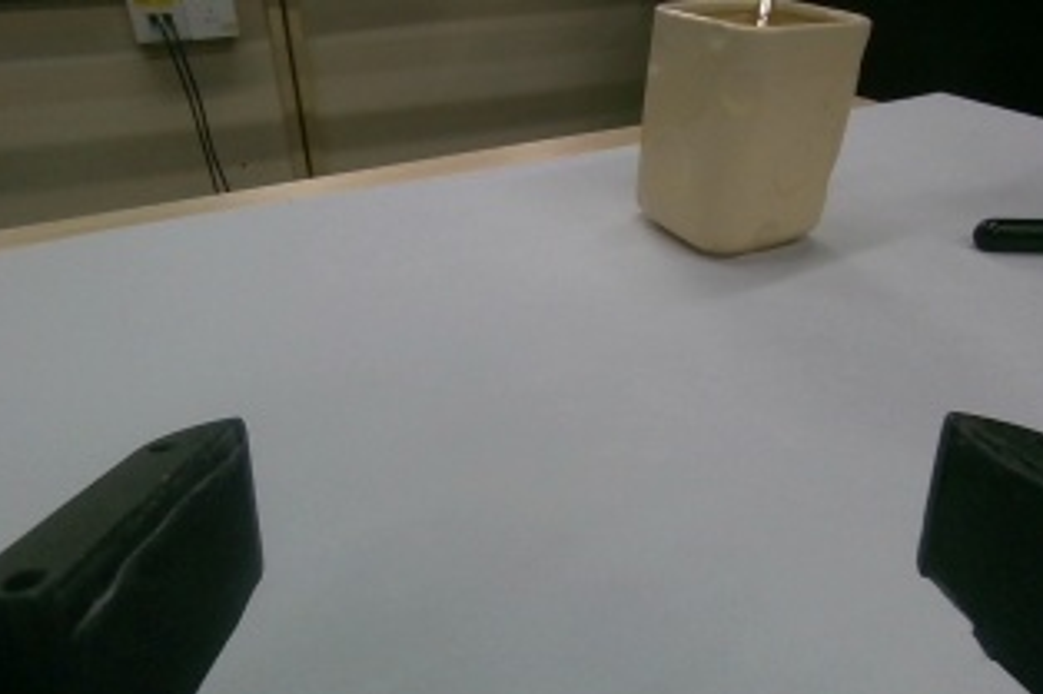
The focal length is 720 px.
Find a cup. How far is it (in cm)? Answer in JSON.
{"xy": [749, 84], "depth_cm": 31.5}
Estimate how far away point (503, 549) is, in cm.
21.4
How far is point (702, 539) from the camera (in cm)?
21.8
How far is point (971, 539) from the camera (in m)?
0.086
